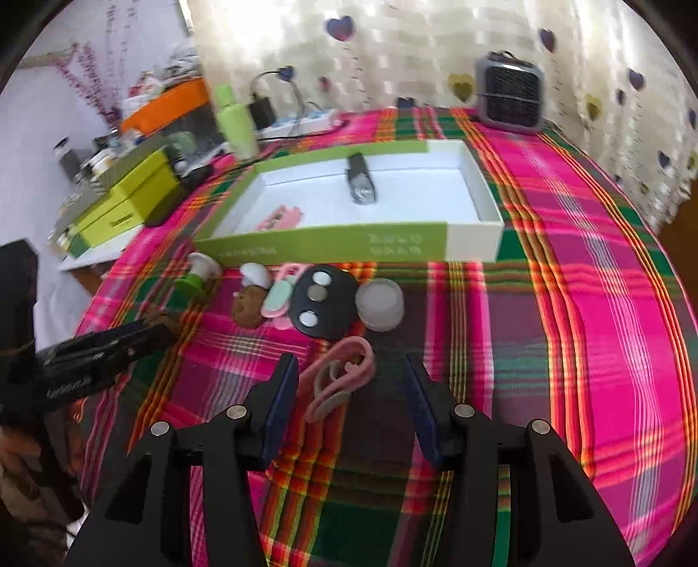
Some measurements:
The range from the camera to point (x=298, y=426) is 13.0 centimeters.
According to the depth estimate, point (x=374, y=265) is 18.9 centimeters from the camera.
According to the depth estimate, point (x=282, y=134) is 44.4 centimeters from the camera.
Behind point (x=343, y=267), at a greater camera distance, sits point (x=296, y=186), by 9.7 centimeters.
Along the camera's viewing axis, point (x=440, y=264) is 17.8 centimeters out.
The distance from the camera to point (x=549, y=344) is 12.4 centimeters.
